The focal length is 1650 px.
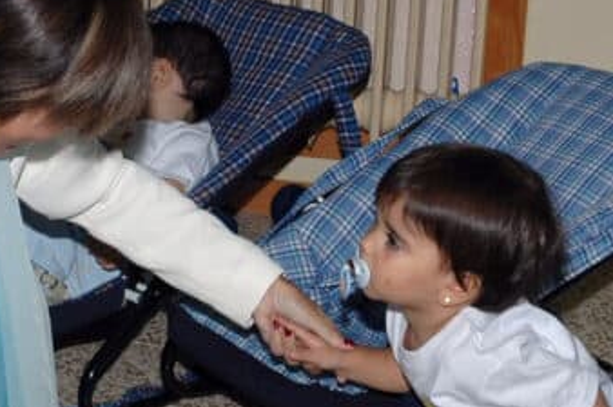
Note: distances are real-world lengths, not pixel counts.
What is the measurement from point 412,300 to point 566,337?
0.19 metres

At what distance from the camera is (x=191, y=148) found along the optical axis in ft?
9.67

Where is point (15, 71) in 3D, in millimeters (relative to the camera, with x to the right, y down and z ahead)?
(-309, -140, 1743)

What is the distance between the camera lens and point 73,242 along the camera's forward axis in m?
2.75

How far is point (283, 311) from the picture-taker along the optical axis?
2212 millimetres

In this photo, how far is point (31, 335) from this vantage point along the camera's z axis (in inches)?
79.7

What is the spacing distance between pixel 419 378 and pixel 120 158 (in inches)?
19.4

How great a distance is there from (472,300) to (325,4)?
5.25 feet

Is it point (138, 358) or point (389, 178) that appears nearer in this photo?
point (389, 178)

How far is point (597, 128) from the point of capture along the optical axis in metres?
2.50

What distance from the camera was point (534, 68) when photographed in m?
2.68

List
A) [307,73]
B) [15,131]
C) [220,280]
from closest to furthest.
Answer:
[15,131]
[220,280]
[307,73]

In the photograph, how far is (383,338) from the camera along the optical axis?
2.52 metres

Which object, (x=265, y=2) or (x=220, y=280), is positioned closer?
(x=220, y=280)

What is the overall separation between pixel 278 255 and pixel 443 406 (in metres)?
0.48

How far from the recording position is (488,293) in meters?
2.07

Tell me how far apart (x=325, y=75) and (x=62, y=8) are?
3.58ft

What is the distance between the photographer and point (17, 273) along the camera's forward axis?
200cm

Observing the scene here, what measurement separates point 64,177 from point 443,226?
19.7 inches

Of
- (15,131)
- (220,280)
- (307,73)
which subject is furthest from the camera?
(307,73)

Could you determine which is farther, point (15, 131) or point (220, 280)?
point (220, 280)

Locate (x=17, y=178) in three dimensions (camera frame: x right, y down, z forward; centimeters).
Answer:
(-38, -3, 214)

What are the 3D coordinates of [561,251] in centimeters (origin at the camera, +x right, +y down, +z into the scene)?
(34, 6, 220)
